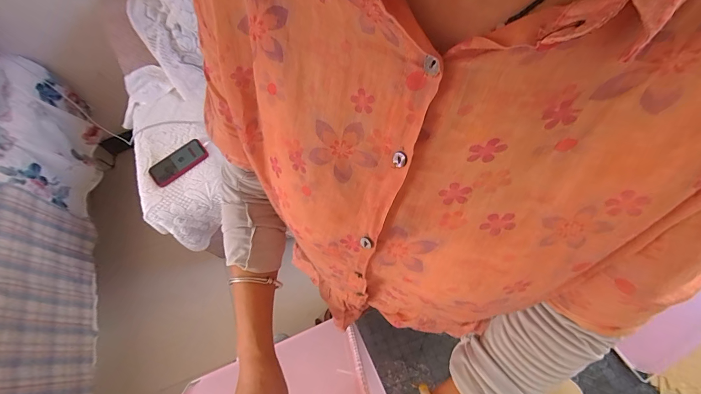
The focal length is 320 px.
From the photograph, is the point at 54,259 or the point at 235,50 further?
the point at 54,259

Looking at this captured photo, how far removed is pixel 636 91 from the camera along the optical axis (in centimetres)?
14.6

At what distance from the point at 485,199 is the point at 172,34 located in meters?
1.244

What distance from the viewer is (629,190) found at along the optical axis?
6.47 inches

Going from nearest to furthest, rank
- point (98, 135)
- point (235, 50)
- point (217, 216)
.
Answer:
1. point (235, 50)
2. point (217, 216)
3. point (98, 135)

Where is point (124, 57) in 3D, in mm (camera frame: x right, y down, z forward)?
(-774, -477, 1083)

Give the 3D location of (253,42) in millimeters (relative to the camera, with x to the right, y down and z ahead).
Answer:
(-63, -100, 204)

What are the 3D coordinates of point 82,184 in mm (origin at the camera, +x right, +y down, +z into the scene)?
(-1064, -48, 1257)

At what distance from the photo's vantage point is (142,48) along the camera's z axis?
1100 millimetres

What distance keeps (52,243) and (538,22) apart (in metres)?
1.431

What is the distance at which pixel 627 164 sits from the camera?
16.0 cm

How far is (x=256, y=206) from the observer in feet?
1.253

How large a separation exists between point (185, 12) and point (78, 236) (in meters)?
0.878

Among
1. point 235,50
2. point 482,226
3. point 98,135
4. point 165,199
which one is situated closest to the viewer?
point 482,226

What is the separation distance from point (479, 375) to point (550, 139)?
237mm

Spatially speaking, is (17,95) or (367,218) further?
(17,95)

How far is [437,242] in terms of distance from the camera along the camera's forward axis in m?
0.211

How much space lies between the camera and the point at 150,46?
1.073 m

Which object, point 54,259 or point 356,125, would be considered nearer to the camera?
point 356,125

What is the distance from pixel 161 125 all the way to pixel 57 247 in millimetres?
552

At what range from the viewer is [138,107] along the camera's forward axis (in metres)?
1.074

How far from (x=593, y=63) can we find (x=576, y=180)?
58 millimetres

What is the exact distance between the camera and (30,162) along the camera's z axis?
1.082 meters
